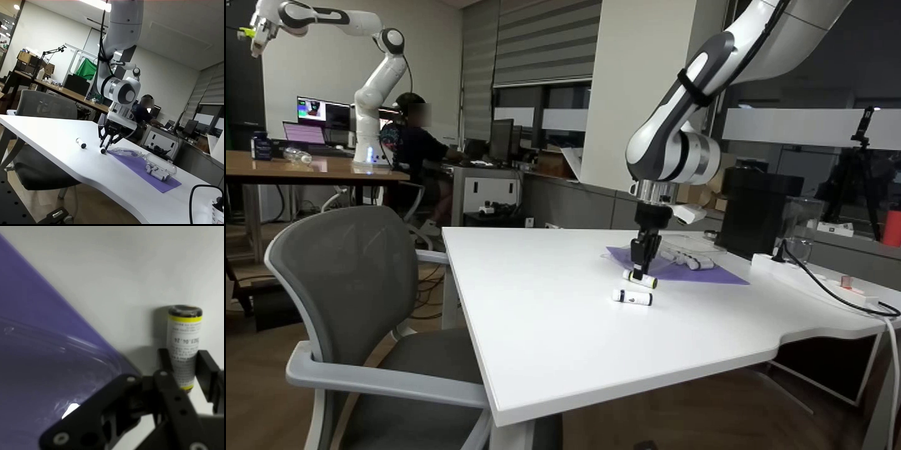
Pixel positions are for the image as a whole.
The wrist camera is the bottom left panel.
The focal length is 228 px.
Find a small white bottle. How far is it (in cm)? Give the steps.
Location: (184, 335)
Opposite edges: (166, 347), (198, 349)
Size in pixels = √((198 - 166)² + (349 - 347)²) = 32 px
Real size ≈ 2.2 cm
Distance from the camera = focal length · real size / size in pixels = 228 · 2.2 / 32 = 15.7 cm
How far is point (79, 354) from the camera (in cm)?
18.1
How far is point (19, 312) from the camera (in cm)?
16.8
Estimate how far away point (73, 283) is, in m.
0.162
